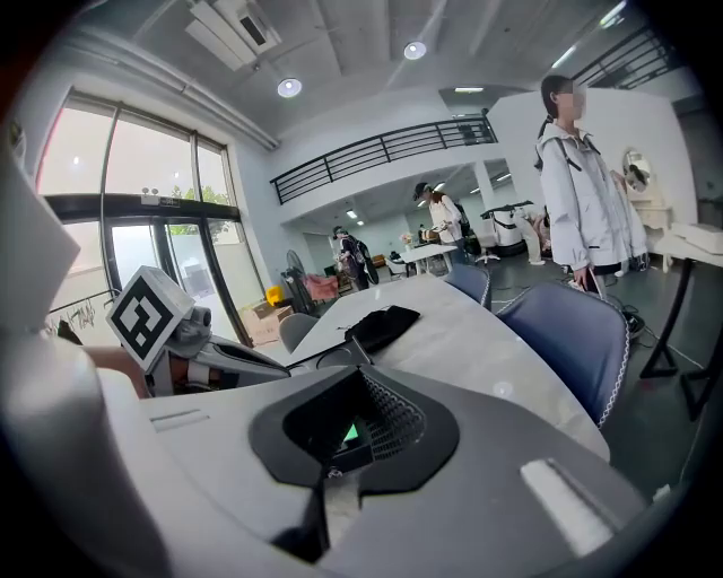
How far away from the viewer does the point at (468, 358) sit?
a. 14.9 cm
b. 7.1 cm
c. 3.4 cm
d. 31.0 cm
d
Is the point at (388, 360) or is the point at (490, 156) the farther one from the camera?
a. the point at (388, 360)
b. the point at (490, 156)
b
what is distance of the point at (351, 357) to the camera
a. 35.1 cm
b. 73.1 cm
a
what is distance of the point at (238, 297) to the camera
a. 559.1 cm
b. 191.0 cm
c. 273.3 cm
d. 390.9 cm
c
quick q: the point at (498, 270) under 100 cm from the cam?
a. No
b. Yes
a
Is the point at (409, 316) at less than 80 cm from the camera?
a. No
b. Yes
b
